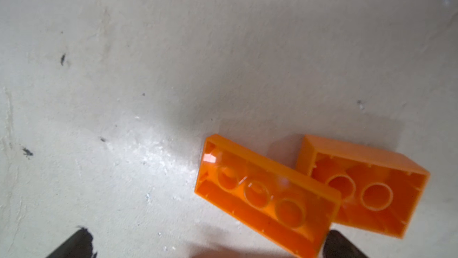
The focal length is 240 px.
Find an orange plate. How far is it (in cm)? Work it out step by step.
Position in the image: (276, 199)
Edges: (249, 226), (278, 163)
Apparent span = √((278 - 249)² + (226 - 163)²) = 69 px
Physical span ≈ 3.4 cm
Distance from the camera = focal length × physical span / apparent span = 240 × 3.4 / 69 = 11.8 cm
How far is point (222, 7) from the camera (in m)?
0.116
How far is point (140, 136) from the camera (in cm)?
13.9
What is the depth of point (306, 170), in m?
0.111
